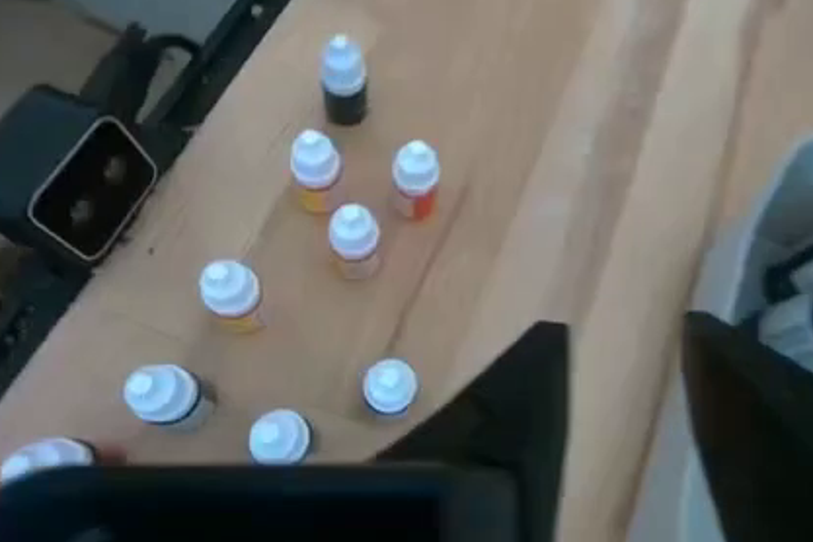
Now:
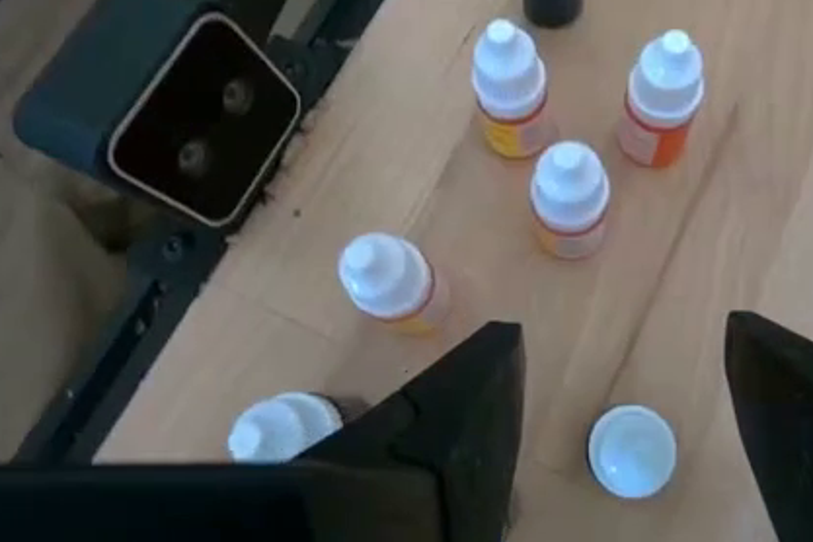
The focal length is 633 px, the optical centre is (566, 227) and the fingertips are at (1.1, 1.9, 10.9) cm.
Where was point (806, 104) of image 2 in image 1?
[513, 180]
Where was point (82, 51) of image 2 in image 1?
[4, 140]
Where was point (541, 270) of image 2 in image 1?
[334, 286]
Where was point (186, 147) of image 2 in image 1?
[76, 204]
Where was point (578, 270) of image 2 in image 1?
[360, 286]
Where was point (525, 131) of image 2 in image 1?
[325, 196]
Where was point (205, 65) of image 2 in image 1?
[95, 149]
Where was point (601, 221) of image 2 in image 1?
[374, 254]
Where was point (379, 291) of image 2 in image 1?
[228, 296]
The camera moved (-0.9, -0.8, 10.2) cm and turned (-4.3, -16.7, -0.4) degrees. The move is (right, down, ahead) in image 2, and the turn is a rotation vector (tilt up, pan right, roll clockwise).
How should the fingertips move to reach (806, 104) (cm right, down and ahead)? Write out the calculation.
Match in image 1: (513, 180)
Lens distortion: small
Without the rotation = (513, 180) rotated by (4.3, 16.7, 0.4) degrees = (701, 130)
Parallax in x = 701 - 806 = -105 px
Pixels from centre = 701 - 566 = 135 px
Depth = (focal length × move right - pixels from centre × move ahead) / parallax = (633 × (-0.9) - 135 × 10.2) / (-105) = (-569.7 - 1377) / (-105) = -1946.7 / (-105) = 18.5 cm
Right of the camera = (x - centre x) × depth / focal length = (806 - 566) × 18.5 / 633 = 7.0 cm
Down from the camera = (y - centre y) × depth / focal length = (104 - 227) × 18.5 / 633 = -3.6 cm
Offset = (right, down, depth) - fingertips = (7.0, -3.6, 18.5) - (1.1, 1.9, 10.9) = (5.9, -5.5, 7.6) cm
Between the fingers? no
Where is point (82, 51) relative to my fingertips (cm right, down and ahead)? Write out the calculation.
Match in image 1: (4, 140)
Lens distortion: small
Without the rotation = (4, 140) rotated by (4.3, 16.7, 0.4) degrees = (269, 108)
Parallax in x = 269 - 82 = 187 px
Pixels from centre = 269 - 566 = -297 px
Depth = (focal length × move right - pixels from centre × move ahead) / parallax = (633 × (-0.9) - (-297) × 10.2) / 187 = (-569.7 - (-3029.4)) / 187 = 2459.7 / 187 = 13.2 cm
Right of the camera = (x - centre x) × depth / focal length = (82 - 566) × 13.2 / 633 = -10.1 cm
Down from the camera = (y - centre y) × depth / focal length = (51 - 227) × 13.2 / 633 = -3.7 cm
Offset = (right, down, depth) - fingertips = (-10.1, -3.7, 13.2) - (1.1, 1.9, 10.9) = (-11.2, -5.6, 2.3) cm
Between the fingers? no
